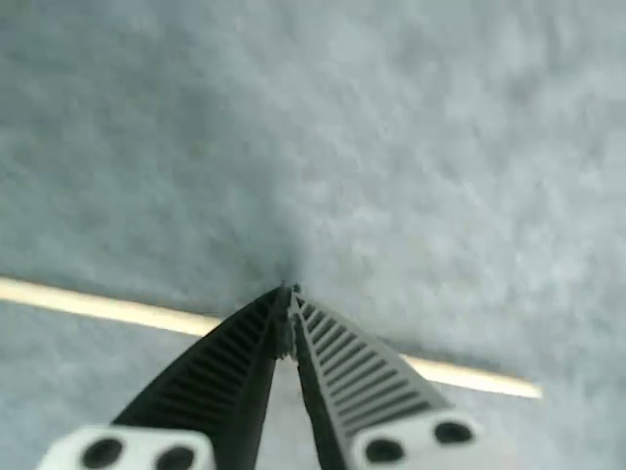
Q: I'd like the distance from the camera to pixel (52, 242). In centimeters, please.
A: Looks like 10.1 cm.
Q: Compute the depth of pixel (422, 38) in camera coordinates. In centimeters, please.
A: About 7.9 cm from the camera.
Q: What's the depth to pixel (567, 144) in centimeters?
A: Roughly 8.8 cm from the viewpoint.
